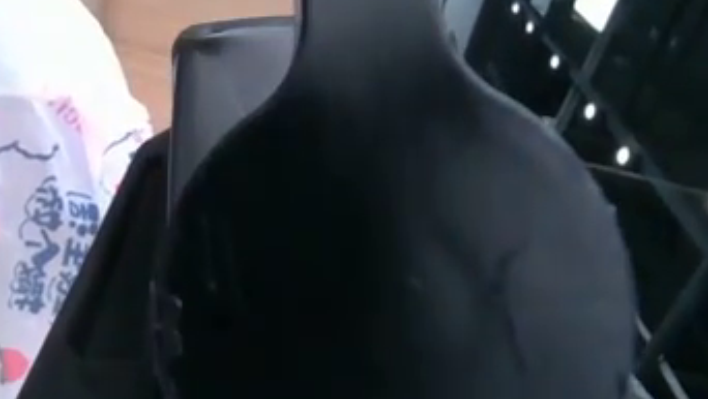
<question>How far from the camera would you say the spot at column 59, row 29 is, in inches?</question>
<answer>Its depth is about 13.0 inches.</answer>
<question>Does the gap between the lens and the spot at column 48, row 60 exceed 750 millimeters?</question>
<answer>No</answer>
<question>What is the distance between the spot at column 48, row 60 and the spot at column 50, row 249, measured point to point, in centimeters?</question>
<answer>Somewhere around 16.5 centimeters.</answer>
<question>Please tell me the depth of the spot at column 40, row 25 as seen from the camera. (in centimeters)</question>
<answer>Roughly 32.3 centimeters.</answer>
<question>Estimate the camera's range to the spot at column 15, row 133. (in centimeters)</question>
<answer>Depth: 43.7 centimeters.</answer>
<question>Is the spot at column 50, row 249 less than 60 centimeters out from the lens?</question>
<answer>Yes</answer>
